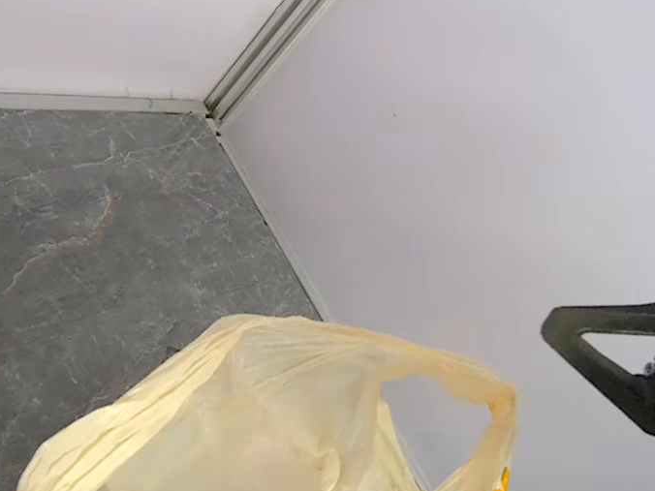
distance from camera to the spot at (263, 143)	915 millimetres
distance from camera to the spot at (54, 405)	503 millimetres
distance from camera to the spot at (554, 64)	718 millimetres
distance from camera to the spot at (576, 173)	721 millimetres
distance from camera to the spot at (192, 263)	703 millimetres
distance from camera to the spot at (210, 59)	857 millimetres
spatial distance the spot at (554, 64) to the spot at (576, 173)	110 millimetres
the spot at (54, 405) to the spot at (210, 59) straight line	502 millimetres
